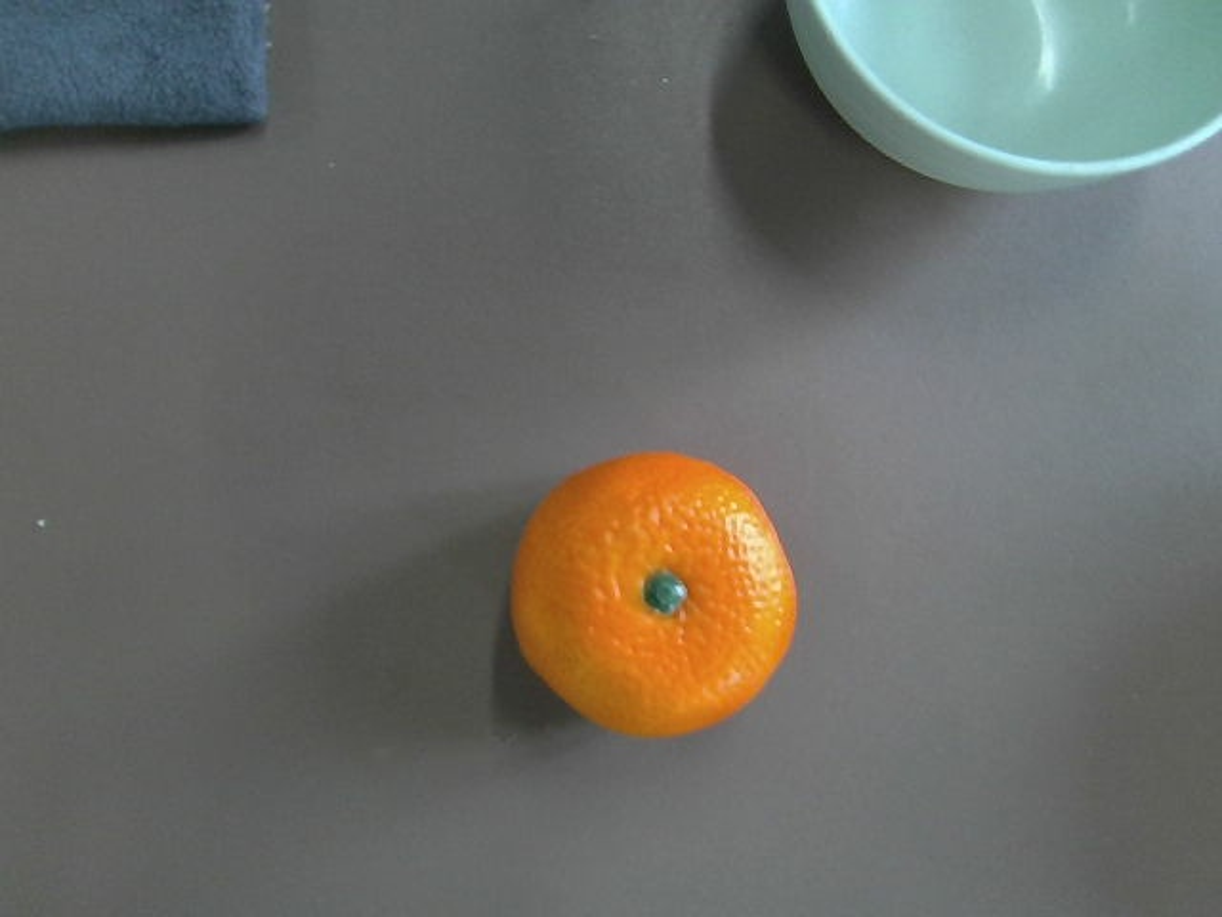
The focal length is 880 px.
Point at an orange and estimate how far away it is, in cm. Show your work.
Position in the image: (655, 593)
Edge pixels: (606, 463), (695, 729)
Apparent size = √((695 - 606)² + (729 - 463)²) = 280 px
Physical size ≈ 6.6 cm
Depth = focal length × physical size / apparent size = 880 × 6.6 / 280 = 20.7 cm
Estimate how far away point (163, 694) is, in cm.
24.4
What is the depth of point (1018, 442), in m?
0.265
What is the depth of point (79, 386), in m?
0.250
